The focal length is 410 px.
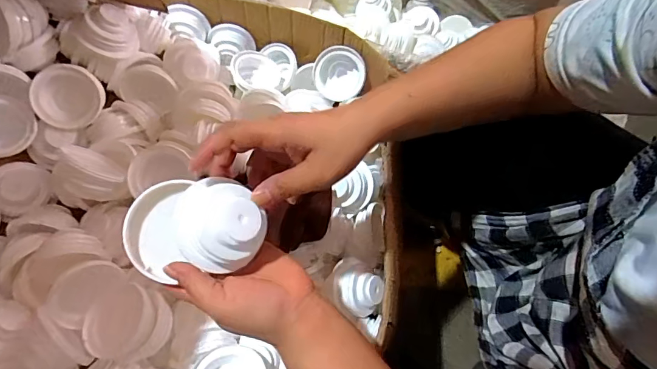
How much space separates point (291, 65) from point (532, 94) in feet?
1.261

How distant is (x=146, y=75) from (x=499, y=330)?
1.807ft

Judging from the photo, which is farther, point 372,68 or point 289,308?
point 372,68

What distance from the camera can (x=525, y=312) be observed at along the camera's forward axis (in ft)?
1.674

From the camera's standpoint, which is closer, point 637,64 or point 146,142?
point 637,64

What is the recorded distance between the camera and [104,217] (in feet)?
1.540

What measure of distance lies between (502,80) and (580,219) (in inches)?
7.94

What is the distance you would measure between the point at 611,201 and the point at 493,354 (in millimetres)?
263

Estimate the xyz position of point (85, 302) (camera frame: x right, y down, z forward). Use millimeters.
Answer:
(-257, 125, 440)

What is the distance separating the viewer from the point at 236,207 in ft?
0.998

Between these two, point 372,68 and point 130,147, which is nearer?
point 130,147

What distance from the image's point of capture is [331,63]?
1.912 ft

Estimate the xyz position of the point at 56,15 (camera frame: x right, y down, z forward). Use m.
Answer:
(-0.346, -0.215, 0.528)

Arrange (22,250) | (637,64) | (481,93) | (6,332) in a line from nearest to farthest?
(637,64), (481,93), (6,332), (22,250)

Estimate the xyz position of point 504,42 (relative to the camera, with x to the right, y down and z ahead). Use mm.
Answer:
(156, -127, 369)

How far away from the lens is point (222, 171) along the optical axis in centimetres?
33.8

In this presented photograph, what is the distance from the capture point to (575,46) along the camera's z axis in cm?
32.3

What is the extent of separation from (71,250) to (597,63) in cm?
49.6

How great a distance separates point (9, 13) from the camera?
1.540 feet

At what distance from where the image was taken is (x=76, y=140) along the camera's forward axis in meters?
0.510

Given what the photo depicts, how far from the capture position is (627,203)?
297 millimetres

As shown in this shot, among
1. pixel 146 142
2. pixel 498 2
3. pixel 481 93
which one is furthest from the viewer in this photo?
pixel 498 2

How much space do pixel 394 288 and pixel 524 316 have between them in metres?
0.186
